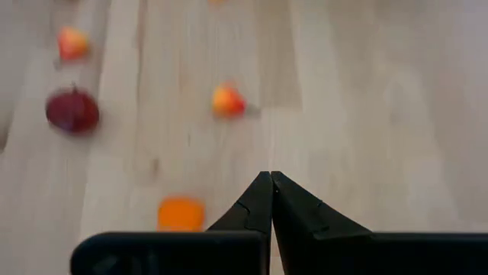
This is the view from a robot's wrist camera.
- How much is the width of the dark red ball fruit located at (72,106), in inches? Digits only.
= 1.7
